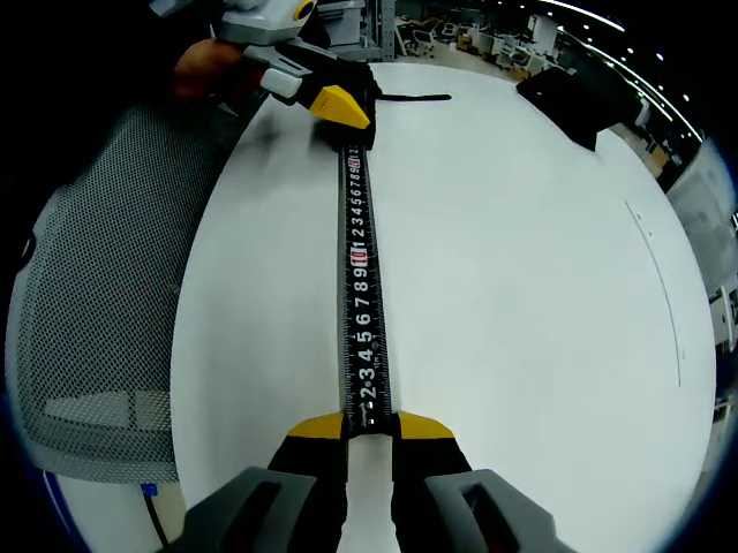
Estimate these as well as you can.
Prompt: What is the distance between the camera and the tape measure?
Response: about 110 mm

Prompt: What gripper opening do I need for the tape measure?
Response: about 23 mm

